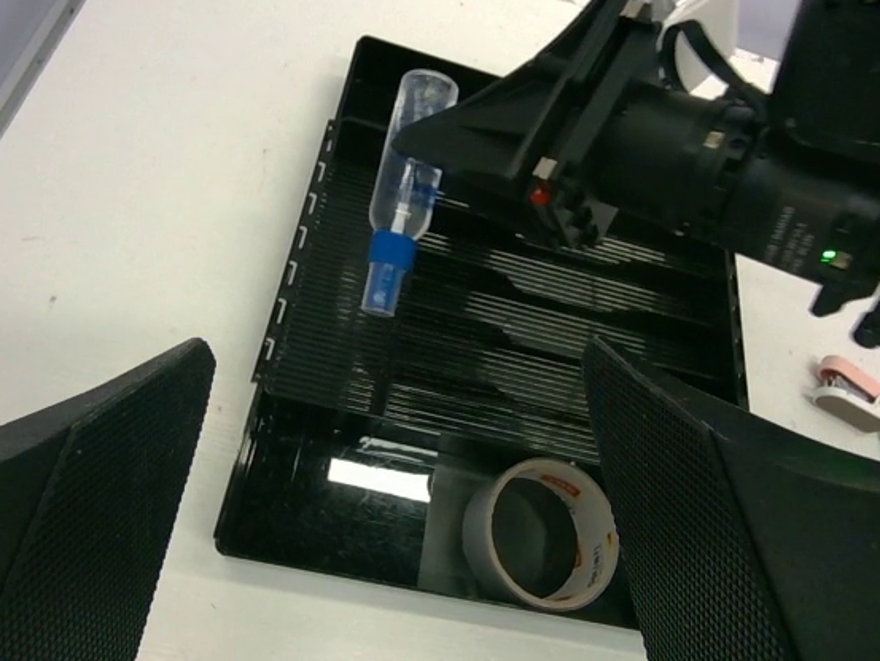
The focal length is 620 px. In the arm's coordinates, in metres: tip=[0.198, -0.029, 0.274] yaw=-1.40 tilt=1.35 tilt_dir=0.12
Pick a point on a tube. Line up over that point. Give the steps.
Tube: at (401, 199)
Going straight down, the gripper lands at: (314, 529)
Error right in the image ≈ 0.021 m
Error up in the image ≈ 0.132 m
Image right, in the arm's axes = (cos(yaw), sin(yaw)) = (cos(-1.40), sin(-1.40)) = (0.170, -0.985)
Image up, in the arm's axes = (-sin(yaw), cos(yaw)) = (0.985, 0.170)
Move = error right × image right + error up × image up = 0.021 × (0.170, -0.985) + 0.132 × (0.985, 0.170) = (0.134, 0.002) m
New position = tip + move = (0.198, -0.029) + (0.134, 0.002) = (0.332, -0.027) m
Distance to move = √(0.134² + 0.002²) = 0.134 m
Lined up already (within 0.02 m)? 0.134 ≥ 0.02, so no
